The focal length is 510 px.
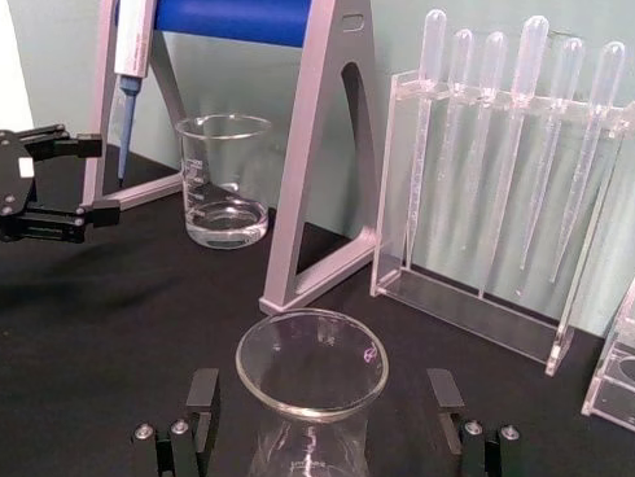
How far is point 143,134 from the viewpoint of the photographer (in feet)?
2.404

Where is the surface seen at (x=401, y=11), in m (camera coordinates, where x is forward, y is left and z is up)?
(0.421, -0.070, 0.190)

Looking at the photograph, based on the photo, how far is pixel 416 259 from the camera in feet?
1.623

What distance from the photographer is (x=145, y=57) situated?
18.17 inches

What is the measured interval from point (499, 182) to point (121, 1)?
0.367 meters

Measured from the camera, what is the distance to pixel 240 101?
59.0 cm

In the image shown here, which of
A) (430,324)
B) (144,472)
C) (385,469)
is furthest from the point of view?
(430,324)

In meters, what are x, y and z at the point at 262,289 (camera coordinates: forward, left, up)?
(0.443, 0.048, -0.044)

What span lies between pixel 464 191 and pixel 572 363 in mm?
155

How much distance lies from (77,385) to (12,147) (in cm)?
17.0

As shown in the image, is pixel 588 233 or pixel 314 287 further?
pixel 314 287

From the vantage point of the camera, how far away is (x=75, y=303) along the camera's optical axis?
1.362 ft

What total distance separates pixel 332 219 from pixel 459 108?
196 mm

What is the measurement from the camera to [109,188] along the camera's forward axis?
1.989 feet

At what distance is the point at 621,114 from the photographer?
0.300m

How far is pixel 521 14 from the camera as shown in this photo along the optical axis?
1.197 feet

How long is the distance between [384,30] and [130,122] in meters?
0.252

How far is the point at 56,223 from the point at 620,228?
0.390 m

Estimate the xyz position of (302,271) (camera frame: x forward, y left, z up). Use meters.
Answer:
(0.448, 0.013, -0.029)

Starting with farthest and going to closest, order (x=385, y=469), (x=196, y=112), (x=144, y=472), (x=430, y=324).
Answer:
(x=196, y=112) → (x=430, y=324) → (x=385, y=469) → (x=144, y=472)

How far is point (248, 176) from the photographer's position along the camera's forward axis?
490mm

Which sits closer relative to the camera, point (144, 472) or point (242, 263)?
point (144, 472)

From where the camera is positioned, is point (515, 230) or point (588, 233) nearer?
point (588, 233)
